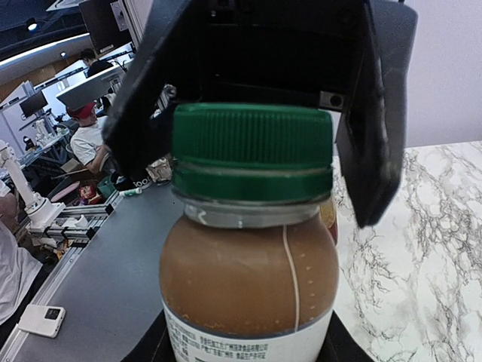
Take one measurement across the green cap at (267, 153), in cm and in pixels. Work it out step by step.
Actual size ≈ 3.8 cm
Opposite edges: (172, 153), (332, 153)
Size in the image = 332 - 172 = 160 px
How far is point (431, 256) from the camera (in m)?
0.336
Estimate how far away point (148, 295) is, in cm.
45.5
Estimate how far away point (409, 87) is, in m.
0.553
